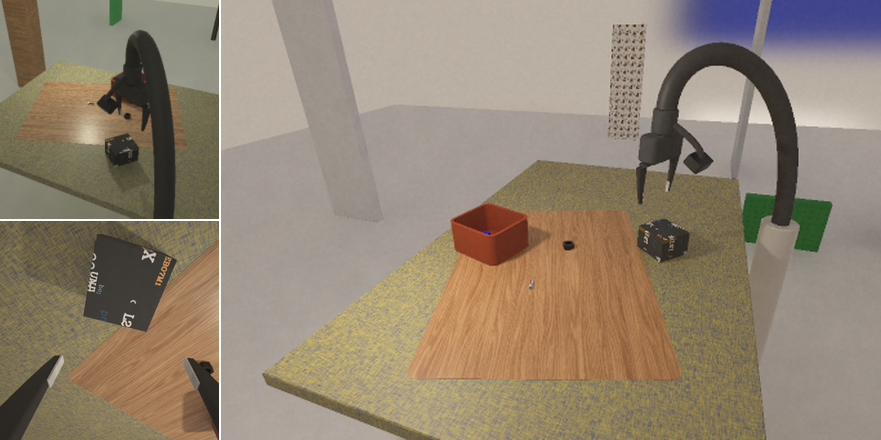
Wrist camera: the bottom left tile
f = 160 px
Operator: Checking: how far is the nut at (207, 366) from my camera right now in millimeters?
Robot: 277 millimetres
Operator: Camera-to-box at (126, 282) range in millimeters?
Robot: 166 millimetres
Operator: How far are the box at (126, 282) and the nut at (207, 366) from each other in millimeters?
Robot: 229 millimetres
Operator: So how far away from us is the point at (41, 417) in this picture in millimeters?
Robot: 433 millimetres
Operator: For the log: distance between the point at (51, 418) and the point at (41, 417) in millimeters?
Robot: 23 millimetres
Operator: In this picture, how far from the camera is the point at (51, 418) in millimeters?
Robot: 436 millimetres
